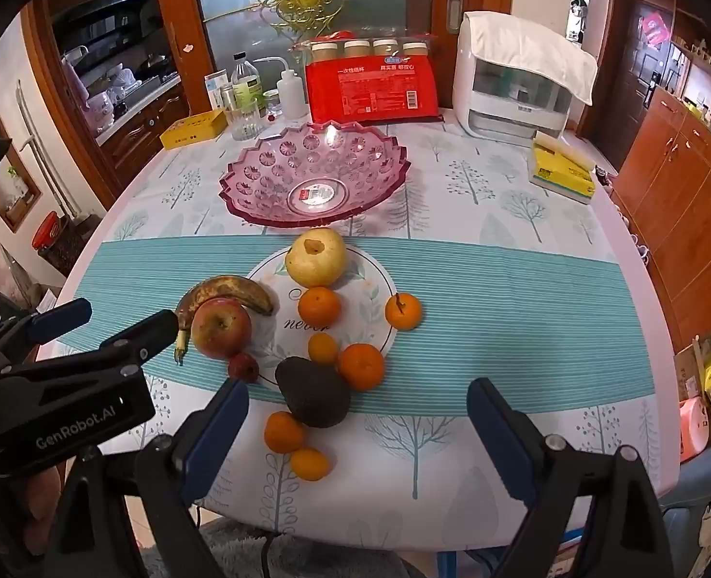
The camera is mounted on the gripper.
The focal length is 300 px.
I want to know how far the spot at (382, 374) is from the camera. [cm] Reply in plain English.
That's 26.9 cm.
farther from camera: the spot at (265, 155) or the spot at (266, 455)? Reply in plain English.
Looks like the spot at (265, 155).
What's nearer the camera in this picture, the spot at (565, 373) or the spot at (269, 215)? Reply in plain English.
Pretty sure it's the spot at (565, 373).
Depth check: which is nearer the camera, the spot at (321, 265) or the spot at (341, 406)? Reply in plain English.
the spot at (341, 406)
